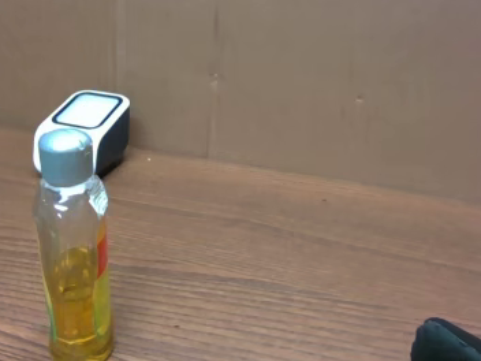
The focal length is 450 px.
**Sweeping your gaze down the frame from its upper edge, which would you notice first, the bottle @ 71,204 or the silver cap @ 64,144?**
The silver cap.

**Which side edge of the image, right or left, would the bottle @ 71,204 reach if pushed sideways along the longest route out?**
Right.

**If this photo were rotated 180 degrees, would the silver cap @ 64,144 end up left of centre?**
No.

**Scrolling through this picture from its lower end, which of the silver cap @ 64,144 or the bottle @ 71,204 do you come across first?**
The bottle.

**Poking the silver cap @ 64,144 so it moves toward the image's vertical centre line: right or left side?**
Left.

